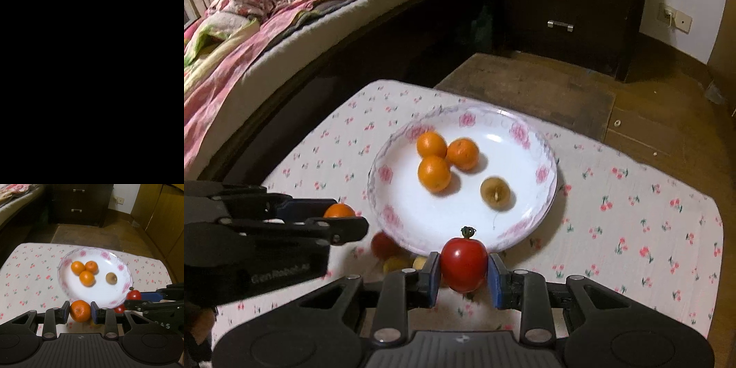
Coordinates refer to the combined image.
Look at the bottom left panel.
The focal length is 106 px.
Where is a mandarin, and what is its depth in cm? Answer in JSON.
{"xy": [80, 311], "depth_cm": 14.0}
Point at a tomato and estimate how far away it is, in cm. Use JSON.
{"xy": [134, 295], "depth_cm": 16.9}
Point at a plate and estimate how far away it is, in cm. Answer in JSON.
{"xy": [111, 303], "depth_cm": 22.0}
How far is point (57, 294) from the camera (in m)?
0.240
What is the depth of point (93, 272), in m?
0.263
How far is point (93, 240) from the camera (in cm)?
39.5
